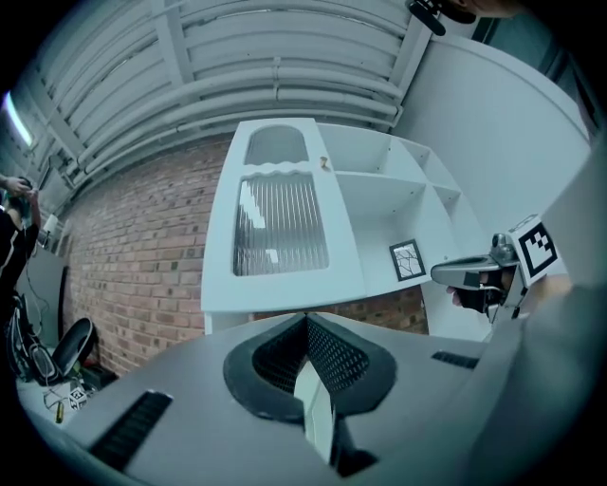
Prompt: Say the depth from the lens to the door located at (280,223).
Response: 29.0 centimeters.

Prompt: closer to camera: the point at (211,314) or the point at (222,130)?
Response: The point at (211,314).

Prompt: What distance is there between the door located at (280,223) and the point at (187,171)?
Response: 95.0 centimeters.

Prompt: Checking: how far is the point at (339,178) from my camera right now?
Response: 38.9 centimeters.

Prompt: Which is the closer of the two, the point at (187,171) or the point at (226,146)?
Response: The point at (187,171).

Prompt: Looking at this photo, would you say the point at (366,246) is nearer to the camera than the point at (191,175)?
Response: Yes.

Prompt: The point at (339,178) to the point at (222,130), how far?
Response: 121.5 centimeters.

